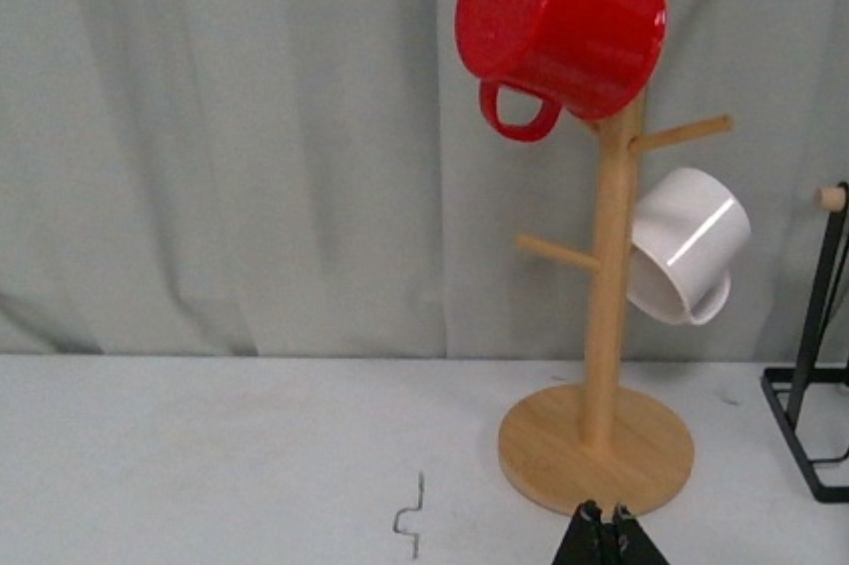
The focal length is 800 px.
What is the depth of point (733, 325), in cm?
58.7
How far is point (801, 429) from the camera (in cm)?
54.5
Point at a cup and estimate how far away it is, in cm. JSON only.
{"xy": [561, 21], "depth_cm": 31.8}
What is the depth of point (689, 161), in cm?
49.1
